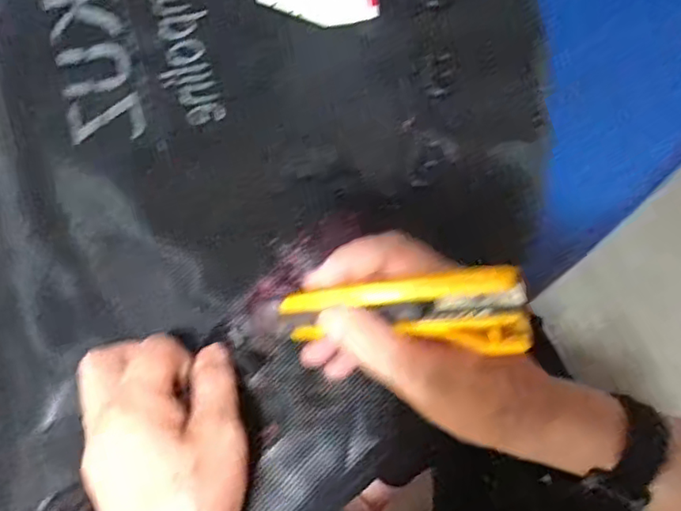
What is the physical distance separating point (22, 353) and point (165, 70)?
0.734ft

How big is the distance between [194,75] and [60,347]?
218 mm

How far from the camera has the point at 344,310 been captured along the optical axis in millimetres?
310

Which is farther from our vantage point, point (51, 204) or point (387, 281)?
point (51, 204)

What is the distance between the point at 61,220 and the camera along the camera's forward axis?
38.8 centimetres

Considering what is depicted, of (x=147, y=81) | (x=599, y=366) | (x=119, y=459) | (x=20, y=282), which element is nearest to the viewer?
(x=119, y=459)

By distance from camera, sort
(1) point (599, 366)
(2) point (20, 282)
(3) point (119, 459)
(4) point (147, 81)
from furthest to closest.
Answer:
1. (1) point (599, 366)
2. (4) point (147, 81)
3. (2) point (20, 282)
4. (3) point (119, 459)

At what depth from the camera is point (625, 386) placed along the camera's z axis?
1234 mm

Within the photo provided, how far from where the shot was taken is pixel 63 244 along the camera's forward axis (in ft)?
1.257

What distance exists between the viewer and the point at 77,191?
1.296 ft

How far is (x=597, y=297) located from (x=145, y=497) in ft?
3.692

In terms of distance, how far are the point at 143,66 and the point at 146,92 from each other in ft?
0.088

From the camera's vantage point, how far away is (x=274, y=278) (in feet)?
1.246

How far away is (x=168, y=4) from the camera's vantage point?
18.42 inches

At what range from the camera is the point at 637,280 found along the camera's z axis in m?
1.179

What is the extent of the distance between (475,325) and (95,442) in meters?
0.193

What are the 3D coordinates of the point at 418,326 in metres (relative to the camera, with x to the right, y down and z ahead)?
(0.038, 0.035, 0.302)

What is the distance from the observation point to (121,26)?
44.9 centimetres

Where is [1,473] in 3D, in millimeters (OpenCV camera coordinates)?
(-190, 122, 331)

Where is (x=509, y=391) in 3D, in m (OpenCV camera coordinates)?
(0.085, 0.069, 0.309)

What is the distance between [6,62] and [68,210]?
138mm

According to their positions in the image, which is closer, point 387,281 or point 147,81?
point 387,281

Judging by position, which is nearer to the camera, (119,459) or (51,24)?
(119,459)
